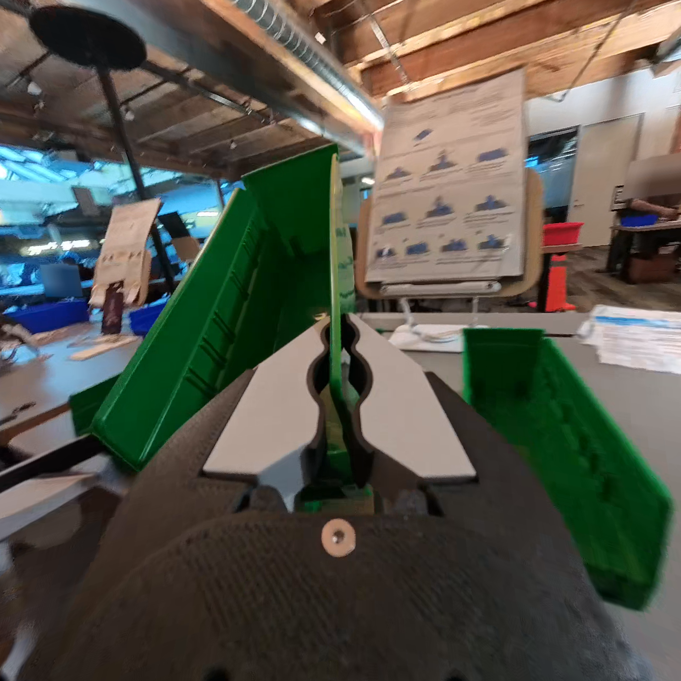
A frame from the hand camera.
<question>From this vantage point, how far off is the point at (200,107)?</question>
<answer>The camera is separated from the point at (200,107) by 487.7 cm.</answer>
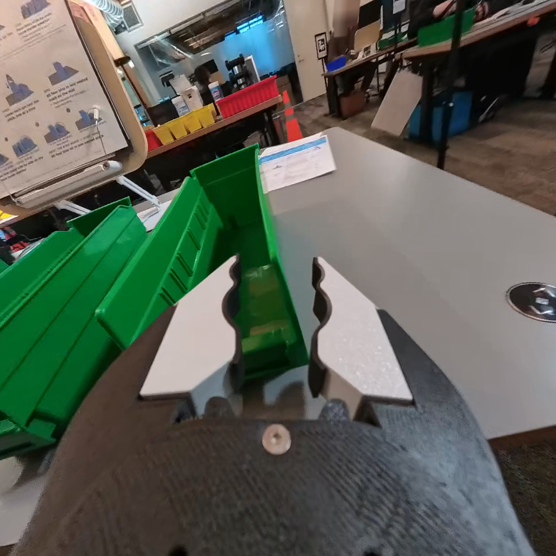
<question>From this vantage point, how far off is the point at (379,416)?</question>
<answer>The camera is separated from the point at (379,416) by 5.8 cm.</answer>
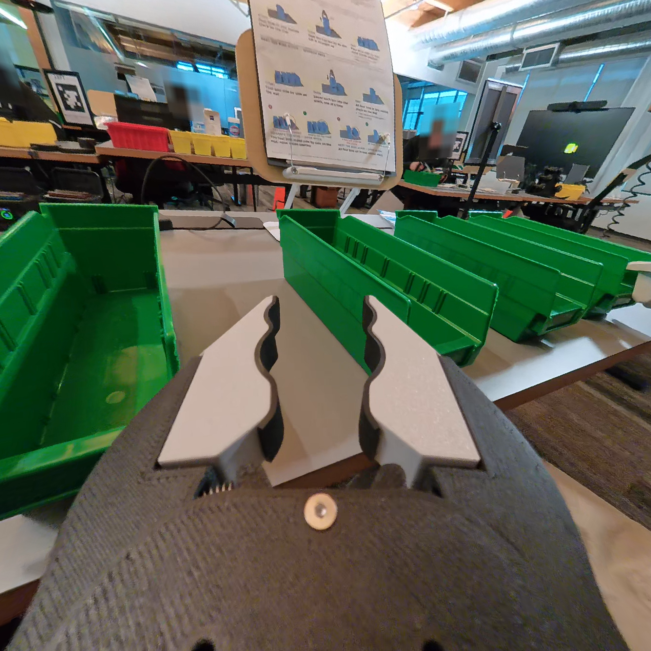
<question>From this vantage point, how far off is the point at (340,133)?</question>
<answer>The camera is separated from the point at (340,133) by 53.0 cm.</answer>
